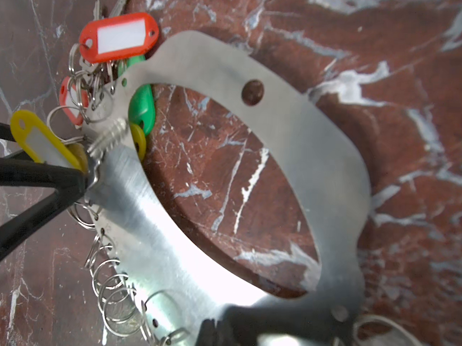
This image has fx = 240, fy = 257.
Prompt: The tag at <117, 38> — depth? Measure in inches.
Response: 5.2

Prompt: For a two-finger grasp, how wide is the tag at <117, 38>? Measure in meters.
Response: 0.024

